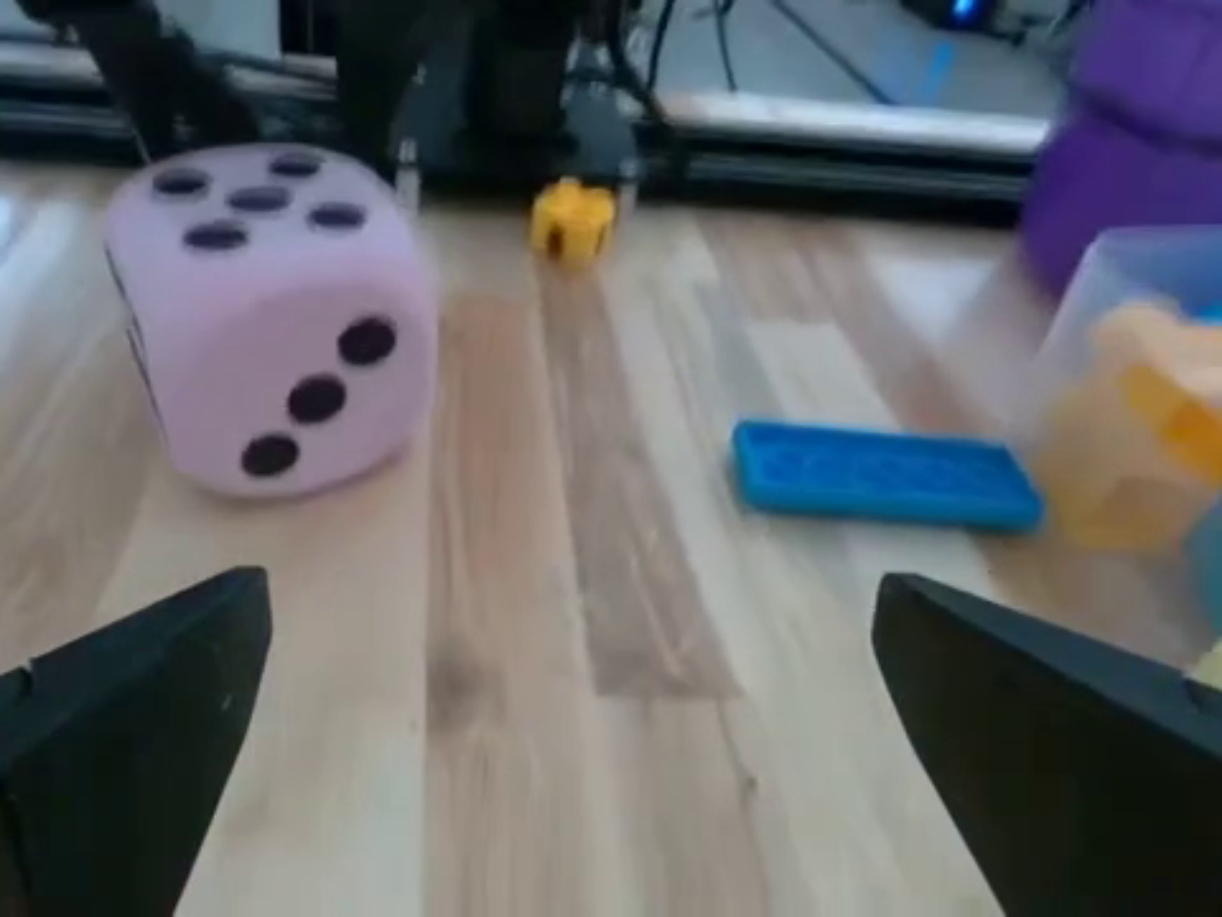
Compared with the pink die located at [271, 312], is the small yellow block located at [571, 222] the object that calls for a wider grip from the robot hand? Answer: no
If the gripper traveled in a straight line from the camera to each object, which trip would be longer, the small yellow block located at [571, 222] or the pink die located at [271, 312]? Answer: the small yellow block
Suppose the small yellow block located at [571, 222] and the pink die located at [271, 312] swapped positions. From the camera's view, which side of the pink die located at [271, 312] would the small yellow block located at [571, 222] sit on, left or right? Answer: left
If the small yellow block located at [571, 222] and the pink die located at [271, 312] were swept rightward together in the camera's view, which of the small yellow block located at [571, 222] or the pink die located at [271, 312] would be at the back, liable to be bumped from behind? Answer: the pink die
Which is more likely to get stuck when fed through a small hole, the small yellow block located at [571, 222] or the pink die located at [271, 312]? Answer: the pink die
